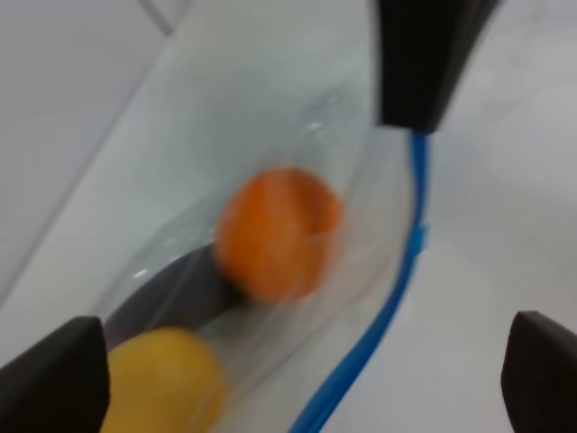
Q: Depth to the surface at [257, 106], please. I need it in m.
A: The surface at [257, 106] sits about 0.437 m away.
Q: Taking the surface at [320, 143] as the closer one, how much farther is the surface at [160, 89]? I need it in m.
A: Estimated 0.092 m.
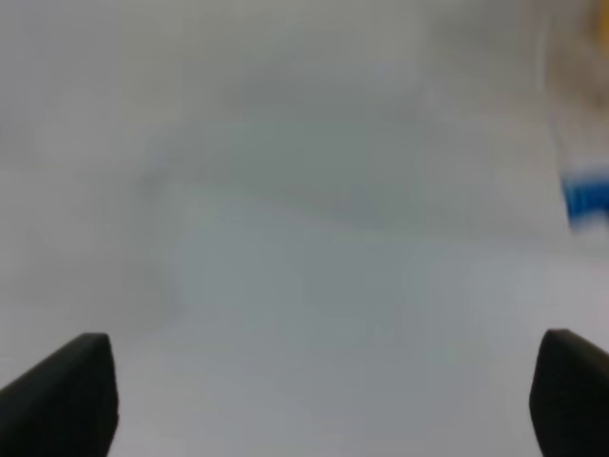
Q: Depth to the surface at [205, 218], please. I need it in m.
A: The surface at [205, 218] sits about 0.158 m away.
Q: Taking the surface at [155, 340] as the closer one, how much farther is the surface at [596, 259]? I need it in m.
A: Estimated 0.029 m.
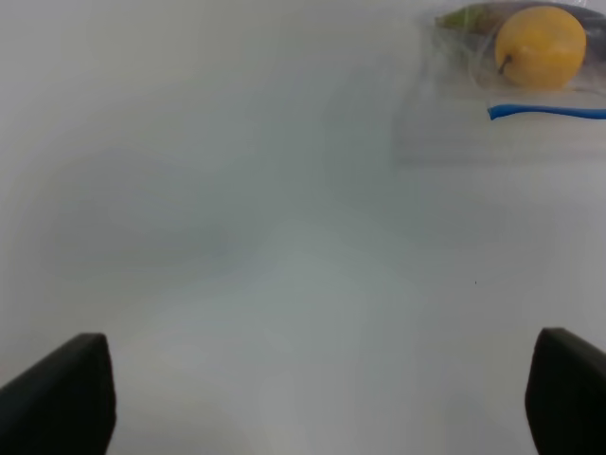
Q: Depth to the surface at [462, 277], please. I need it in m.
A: The surface at [462, 277] sits about 0.406 m away.
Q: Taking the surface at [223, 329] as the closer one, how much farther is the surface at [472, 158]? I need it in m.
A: Estimated 0.114 m.
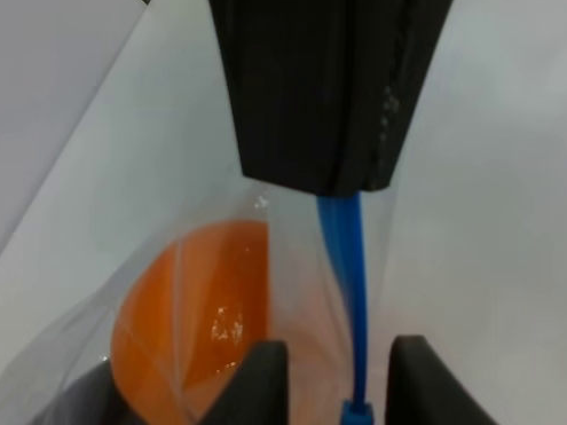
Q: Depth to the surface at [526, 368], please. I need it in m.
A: The surface at [526, 368] sits about 0.217 m away.
